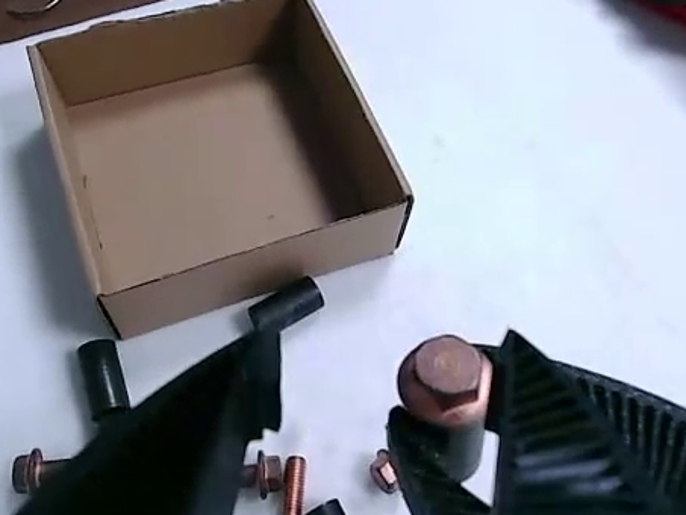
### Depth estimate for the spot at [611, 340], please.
350 millimetres

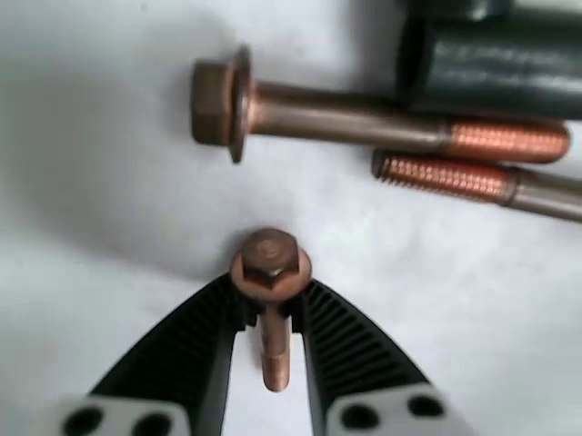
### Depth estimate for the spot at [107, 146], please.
92 millimetres

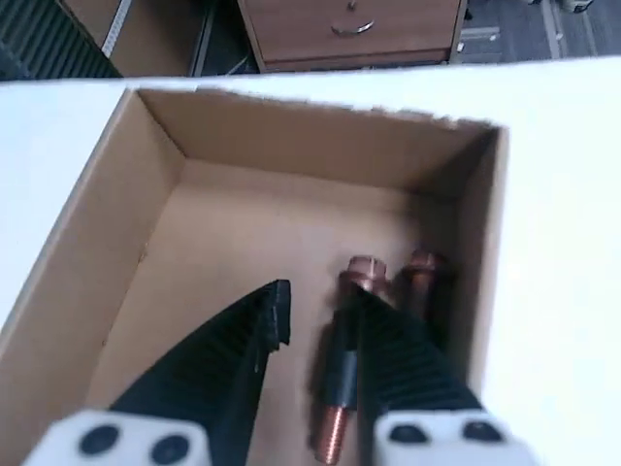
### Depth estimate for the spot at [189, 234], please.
210 millimetres

